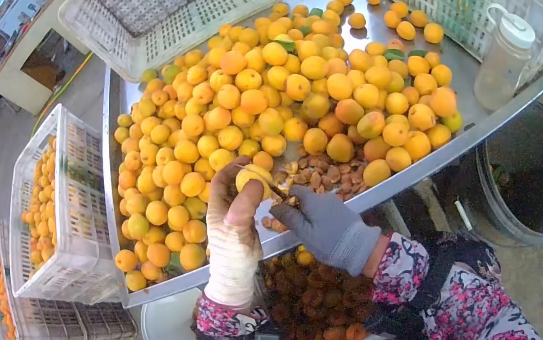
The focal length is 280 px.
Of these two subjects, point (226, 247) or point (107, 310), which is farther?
point (107, 310)

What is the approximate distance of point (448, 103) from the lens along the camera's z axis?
36.2cm

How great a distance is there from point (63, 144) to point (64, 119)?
0.356 feet

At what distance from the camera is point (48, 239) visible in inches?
21.16

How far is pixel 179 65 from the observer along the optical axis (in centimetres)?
63.6

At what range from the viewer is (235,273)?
28.9cm

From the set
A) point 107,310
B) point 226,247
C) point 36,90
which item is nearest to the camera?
point 226,247

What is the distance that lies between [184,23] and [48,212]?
2.218ft

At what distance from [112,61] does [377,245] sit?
0.755m

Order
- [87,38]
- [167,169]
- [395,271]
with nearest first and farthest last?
[395,271], [167,169], [87,38]

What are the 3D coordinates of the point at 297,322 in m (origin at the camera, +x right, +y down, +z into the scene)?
(0.059, 0.326, 0.524)

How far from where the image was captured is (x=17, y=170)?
2.087ft

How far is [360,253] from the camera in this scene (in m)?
0.261

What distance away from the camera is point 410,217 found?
0.736 m

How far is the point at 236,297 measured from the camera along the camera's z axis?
0.946 feet

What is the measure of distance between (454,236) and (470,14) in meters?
0.556

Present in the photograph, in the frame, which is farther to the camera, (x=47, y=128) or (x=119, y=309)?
(x=119, y=309)

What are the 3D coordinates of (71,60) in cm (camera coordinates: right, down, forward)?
(-187.7, -104.9, 194.1)

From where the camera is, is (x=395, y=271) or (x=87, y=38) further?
(x=87, y=38)

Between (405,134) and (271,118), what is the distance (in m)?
0.221

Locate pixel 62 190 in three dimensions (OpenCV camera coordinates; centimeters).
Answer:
(-47.5, 4.8, 49.5)

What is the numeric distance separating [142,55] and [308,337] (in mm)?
900

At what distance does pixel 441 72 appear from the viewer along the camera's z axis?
413mm
